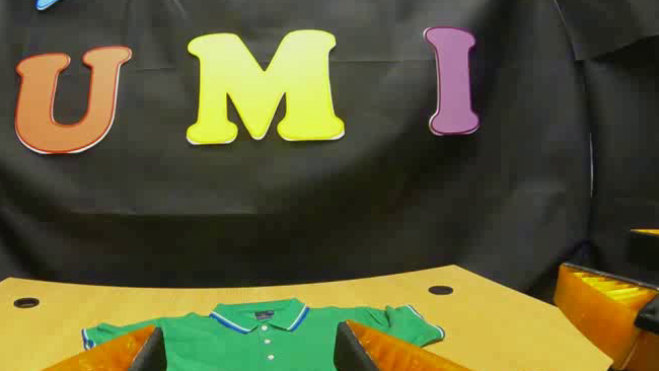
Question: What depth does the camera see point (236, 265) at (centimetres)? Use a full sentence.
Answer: Along the camera's viewing axis, point (236, 265) is 65.0 cm out.

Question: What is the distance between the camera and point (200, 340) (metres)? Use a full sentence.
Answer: The depth of point (200, 340) is 0.389 m.

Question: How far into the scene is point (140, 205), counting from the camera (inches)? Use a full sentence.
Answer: Point (140, 205) appears at a camera distance of 22.7 in.

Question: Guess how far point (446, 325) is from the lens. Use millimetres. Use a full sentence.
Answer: Point (446, 325) sits 447 mm from the camera.

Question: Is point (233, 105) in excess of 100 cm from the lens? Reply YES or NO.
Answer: NO.

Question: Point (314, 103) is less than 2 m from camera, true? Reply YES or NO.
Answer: YES.

